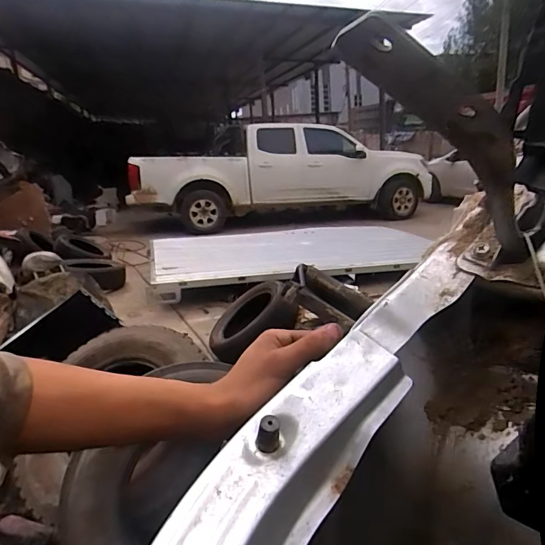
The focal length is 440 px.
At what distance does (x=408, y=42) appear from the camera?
202 millimetres

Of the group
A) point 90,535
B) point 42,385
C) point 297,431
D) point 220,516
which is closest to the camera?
point 220,516

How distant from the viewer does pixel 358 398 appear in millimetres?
279

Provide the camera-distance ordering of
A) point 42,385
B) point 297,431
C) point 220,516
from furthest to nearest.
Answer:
1. point 42,385
2. point 297,431
3. point 220,516

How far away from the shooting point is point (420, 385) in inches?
12.75

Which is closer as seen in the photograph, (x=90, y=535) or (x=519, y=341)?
(x=519, y=341)

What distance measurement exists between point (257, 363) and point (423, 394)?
129mm

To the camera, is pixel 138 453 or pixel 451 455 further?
pixel 138 453

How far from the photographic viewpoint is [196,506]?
25.4cm

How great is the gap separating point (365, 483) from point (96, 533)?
42.28 inches

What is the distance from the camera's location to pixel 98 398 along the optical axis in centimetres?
34.3

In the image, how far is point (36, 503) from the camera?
1498 mm

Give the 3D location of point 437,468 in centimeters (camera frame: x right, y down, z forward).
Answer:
(11.6, 13.7, 30.7)

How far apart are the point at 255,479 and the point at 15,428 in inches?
7.57

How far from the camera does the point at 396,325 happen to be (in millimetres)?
305

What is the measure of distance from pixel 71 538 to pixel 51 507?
370 millimetres

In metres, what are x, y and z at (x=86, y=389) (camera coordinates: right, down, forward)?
(-0.146, 0.092, 0.344)

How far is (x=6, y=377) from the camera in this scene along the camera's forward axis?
0.325 meters

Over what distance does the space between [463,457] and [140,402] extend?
0.786 feet

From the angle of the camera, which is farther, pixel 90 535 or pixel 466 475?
pixel 90 535

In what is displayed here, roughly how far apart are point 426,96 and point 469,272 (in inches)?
5.31

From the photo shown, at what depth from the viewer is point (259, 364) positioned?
350 mm

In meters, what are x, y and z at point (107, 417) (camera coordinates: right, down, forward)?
(-0.128, 0.113, 0.339)
